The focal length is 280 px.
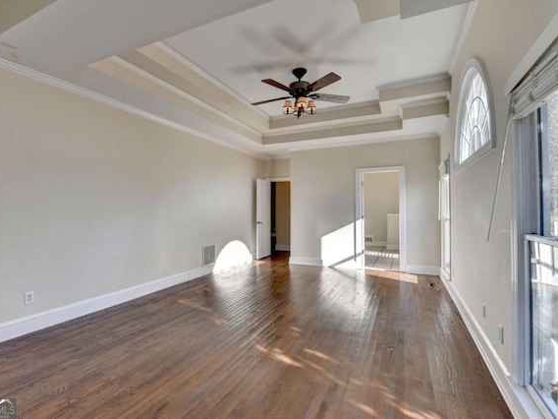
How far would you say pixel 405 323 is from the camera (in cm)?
318

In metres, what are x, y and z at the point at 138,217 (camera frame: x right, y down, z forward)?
(-2.06, 0.12, 4.02)

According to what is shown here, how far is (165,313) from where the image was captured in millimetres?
3417

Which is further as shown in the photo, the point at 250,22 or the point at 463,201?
the point at 463,201

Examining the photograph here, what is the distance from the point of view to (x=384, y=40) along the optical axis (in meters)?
3.16

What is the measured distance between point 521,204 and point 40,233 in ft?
13.7

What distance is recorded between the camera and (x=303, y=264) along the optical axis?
648cm

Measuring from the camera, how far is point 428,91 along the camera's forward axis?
4.07 meters

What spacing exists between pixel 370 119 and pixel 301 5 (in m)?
3.10

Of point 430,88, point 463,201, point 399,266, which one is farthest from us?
point 399,266

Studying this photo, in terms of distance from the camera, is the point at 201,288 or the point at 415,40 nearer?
the point at 415,40

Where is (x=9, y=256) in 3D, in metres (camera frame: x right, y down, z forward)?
(-2.64, 0.46, 2.66)

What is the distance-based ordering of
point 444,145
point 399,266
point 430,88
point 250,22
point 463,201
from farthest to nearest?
point 399,266
point 444,145
point 430,88
point 463,201
point 250,22

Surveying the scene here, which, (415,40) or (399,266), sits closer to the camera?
(415,40)

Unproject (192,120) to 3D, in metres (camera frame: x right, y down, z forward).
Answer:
(-1.40, -1.42, 4.45)

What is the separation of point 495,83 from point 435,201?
11.8 ft

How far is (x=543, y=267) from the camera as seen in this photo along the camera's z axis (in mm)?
1627

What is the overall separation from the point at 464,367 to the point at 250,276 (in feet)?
11.8

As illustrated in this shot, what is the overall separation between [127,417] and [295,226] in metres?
5.17

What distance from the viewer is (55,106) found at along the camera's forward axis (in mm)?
3032

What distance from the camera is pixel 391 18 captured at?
9.16 feet

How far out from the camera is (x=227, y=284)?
15.5ft

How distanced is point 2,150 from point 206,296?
9.32 ft
